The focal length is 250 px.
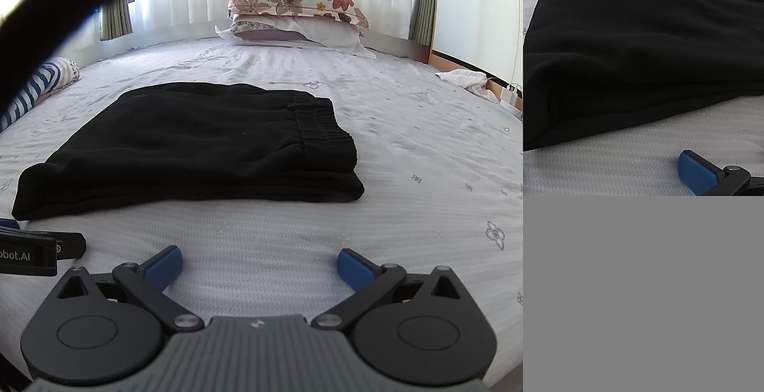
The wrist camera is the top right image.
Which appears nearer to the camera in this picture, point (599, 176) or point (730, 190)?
point (730, 190)

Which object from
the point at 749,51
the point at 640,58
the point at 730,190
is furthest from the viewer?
the point at 749,51

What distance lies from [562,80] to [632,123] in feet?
0.175

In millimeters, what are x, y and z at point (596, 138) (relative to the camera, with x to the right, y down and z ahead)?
(-30, 26, 160)

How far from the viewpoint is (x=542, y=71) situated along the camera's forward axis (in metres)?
0.135

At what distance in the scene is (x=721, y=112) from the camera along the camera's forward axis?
0.624 feet

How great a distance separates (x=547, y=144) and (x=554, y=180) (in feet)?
0.074

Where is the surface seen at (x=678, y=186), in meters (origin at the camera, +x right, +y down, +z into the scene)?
(0.023, 0.054, 0.150)

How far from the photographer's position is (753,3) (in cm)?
29.0

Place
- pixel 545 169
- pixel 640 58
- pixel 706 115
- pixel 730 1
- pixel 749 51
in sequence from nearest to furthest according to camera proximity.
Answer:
pixel 545 169
pixel 640 58
pixel 706 115
pixel 749 51
pixel 730 1

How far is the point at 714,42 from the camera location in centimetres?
21.3

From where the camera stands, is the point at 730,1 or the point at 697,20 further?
the point at 730,1

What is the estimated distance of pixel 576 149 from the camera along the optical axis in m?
0.153

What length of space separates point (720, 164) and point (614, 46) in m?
0.106

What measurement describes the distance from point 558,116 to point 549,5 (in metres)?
0.118

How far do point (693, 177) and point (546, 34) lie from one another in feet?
0.462

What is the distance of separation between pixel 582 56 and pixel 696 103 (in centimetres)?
8.8

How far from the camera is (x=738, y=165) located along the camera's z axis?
16.6 centimetres

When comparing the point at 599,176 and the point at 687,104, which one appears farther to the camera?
the point at 687,104

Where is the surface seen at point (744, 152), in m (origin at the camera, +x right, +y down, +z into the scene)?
(0.075, 0.039, 0.173)

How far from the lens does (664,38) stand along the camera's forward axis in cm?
18.9

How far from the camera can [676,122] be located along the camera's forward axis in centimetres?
17.8

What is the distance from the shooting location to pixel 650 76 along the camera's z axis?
168 millimetres
